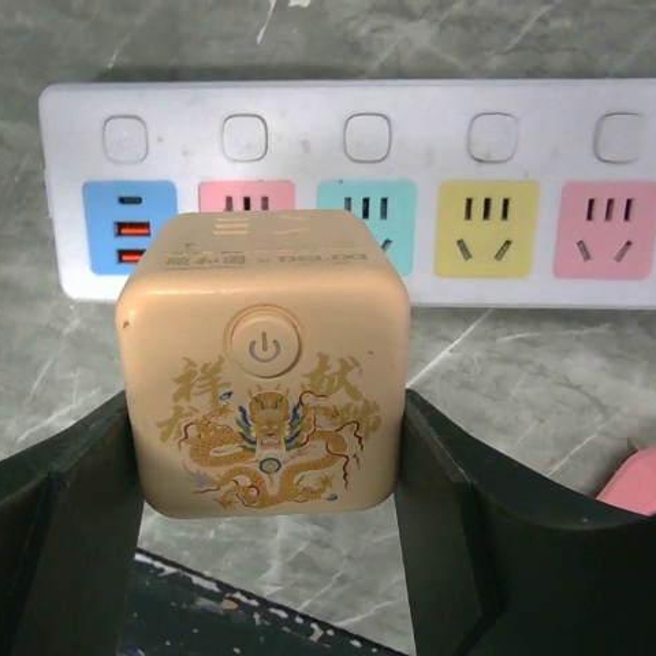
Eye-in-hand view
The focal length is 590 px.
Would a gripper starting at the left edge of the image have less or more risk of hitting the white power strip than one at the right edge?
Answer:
less
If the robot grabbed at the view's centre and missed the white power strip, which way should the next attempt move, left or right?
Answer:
right
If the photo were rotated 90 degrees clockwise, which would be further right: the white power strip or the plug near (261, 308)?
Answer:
the white power strip
